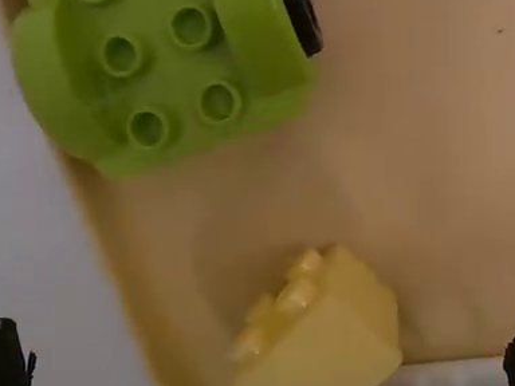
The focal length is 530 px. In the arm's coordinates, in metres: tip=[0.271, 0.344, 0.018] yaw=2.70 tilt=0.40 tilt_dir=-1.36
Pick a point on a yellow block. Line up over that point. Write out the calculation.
Yellow block: at (322, 371)
Spot straight below the gripper: (289, 297)
Error right in the image ≈ 0.008 m
Error up in the image ≈ -0.015 m
Image right, in the arm's axes = (cos(yaw), sin(yaw)) = (cos(2.70), sin(2.70)) = (-0.904, 0.427)
Image up, in the arm's axes = (-sin(yaw), cos(yaw)) = (-0.427, -0.904)
Move = error right × image right + error up × image up = 0.008 × (-0.904, 0.427) + (-0.015) × (-0.427, -0.904) = (-0.001, 0.017) m
Goal = tip + move = (0.271, 0.344) + (-0.001, 0.017) = (0.270, 0.361) m
Length of the move = √((-0.001)² + 0.017²) = 0.017 m
Lined up to begin with (within 0.02 m)? 0.017 < 0.02, so yes
